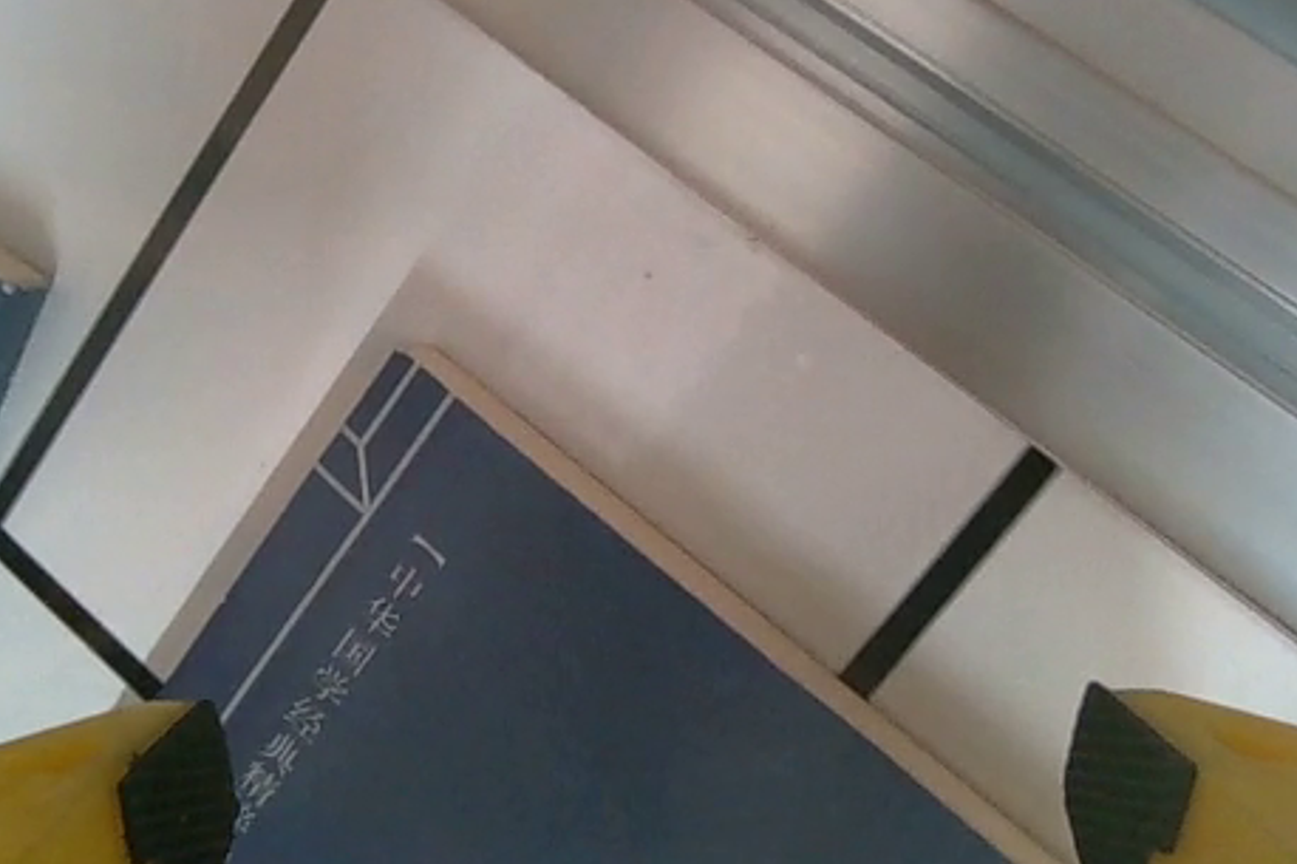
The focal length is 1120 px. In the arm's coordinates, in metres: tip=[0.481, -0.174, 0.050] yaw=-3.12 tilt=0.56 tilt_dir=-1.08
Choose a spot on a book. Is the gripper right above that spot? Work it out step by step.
Book: pixel (539, 771)
Going straight down, the gripper lands at: (714, 675)
Error right in the image ≈ -0.020 m
Error up in the image ≈ -0.012 m
Image right, in the arm's axes = (cos(yaw), sin(yaw)) = (cos(-3.12), sin(-3.12)) = (-1.000, -0.022)
Image up, in the arm's axes = (-sin(yaw), cos(yaw)) = (0.022, -1.000)
Move = error right · image right + error up · image up = -0.020 · (-1.000, -0.022) + (-0.012) · (0.022, -1.000) = (0.020, 0.012) m
New position = tip + move = (0.481, -0.174) + (0.020, 0.012) = (0.501, -0.162) m
Distance to move = √(0.020² + 0.012²) = 0.023 m
Lined up (within 0.02 m)? 0.023 ≥ 0.02, so no
